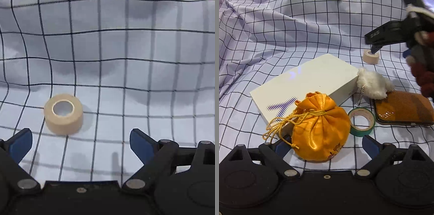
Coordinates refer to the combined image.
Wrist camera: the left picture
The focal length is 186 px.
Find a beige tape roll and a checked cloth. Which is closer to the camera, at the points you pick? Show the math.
Beige tape roll: at (64, 117), depth ~ 20.4 cm
Checked cloth: at (103, 22), depth ~ 18.4 cm
Depths: 18.4 < 20.4
Closer: checked cloth
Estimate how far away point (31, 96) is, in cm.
24.2
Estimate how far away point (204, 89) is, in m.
0.186
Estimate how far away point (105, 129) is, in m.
0.217
